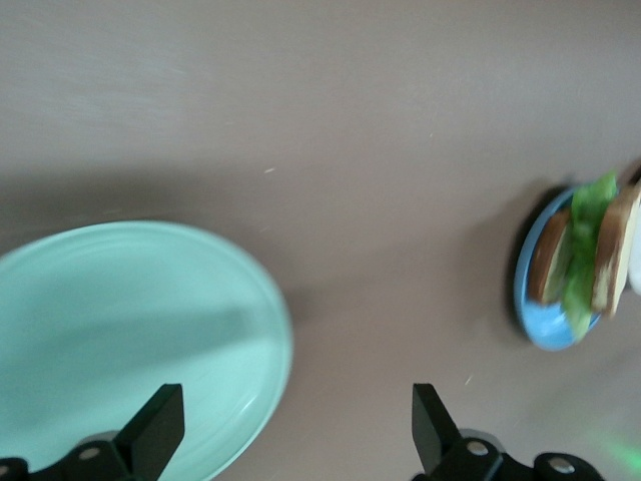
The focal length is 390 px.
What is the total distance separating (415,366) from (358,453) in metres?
0.099

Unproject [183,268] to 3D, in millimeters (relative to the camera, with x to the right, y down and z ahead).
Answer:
(-84, 14, 232)

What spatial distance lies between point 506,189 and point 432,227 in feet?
0.321

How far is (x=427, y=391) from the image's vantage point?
14.0 centimetres

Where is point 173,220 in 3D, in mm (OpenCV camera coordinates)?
(-92, -15, 238)

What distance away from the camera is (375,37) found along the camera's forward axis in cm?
27.3

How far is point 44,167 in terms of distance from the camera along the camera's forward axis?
0.658ft

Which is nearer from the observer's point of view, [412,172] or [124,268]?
[124,268]

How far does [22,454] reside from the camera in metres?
0.222

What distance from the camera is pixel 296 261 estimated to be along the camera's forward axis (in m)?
0.287

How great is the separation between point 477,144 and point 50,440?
381 mm

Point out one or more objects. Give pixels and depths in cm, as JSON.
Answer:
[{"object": "blue plate", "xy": [542, 328], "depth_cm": 45.2}, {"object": "sandwich", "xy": [589, 251], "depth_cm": 35.3}]

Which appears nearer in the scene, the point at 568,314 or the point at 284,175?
the point at 284,175

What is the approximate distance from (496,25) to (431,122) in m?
0.102

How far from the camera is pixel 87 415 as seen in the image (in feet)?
0.769

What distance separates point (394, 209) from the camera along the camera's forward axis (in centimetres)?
31.9

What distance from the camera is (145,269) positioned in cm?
22.4
